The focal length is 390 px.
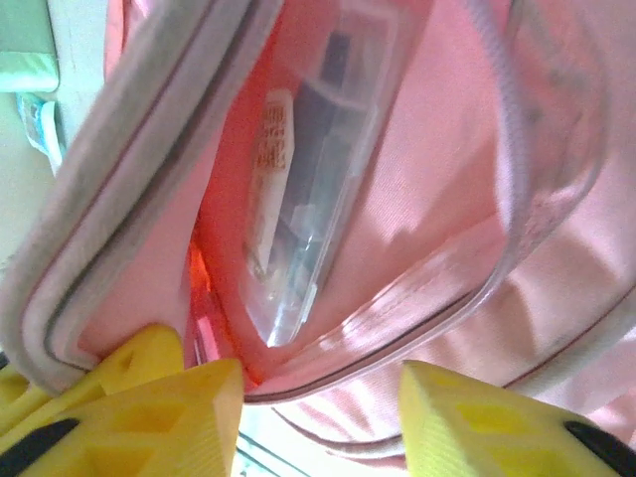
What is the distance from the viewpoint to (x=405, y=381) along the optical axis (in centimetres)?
8.4

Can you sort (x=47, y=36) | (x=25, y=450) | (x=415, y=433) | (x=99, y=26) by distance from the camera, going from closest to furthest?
(x=25, y=450)
(x=415, y=433)
(x=99, y=26)
(x=47, y=36)

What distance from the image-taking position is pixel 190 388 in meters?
0.075

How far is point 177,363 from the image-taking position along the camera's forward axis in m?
0.128

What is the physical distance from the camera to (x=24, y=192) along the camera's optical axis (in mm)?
655

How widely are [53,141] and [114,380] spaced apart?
57.0cm

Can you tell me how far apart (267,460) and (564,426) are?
45.2 centimetres

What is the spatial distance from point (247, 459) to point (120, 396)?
47.2 centimetres

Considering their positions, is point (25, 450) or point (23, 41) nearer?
point (25, 450)

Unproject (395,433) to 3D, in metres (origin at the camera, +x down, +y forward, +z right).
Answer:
(0.074, 0.146, 0.030)

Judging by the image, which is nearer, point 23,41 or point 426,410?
point 426,410

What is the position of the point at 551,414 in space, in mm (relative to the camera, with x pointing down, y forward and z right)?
(30, 66, 40)

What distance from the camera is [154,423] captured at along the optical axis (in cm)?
7.3

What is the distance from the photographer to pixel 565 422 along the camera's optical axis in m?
0.063

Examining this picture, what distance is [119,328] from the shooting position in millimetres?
117

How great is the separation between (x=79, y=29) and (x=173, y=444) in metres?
0.527

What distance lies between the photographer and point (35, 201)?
667 mm

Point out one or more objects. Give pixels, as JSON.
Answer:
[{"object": "clear plastic case", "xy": [318, 169]}]
